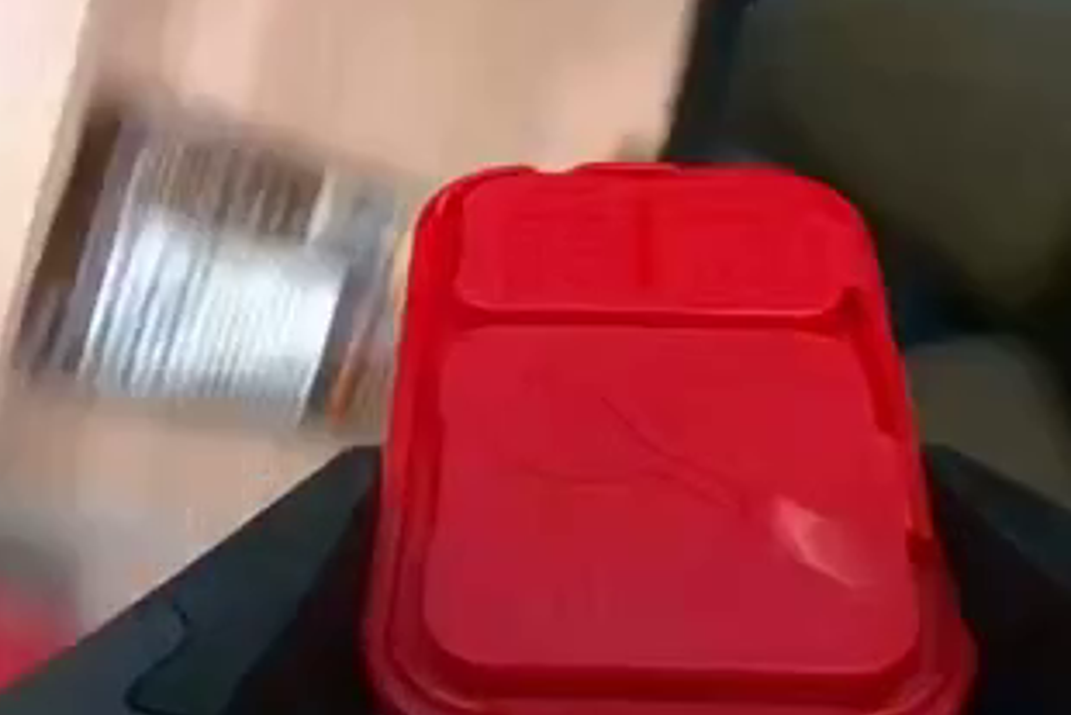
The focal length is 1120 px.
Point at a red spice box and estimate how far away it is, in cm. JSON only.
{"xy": [668, 647], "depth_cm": 7.8}
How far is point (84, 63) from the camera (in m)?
0.296
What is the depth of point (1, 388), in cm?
28.9
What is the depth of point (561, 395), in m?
0.094
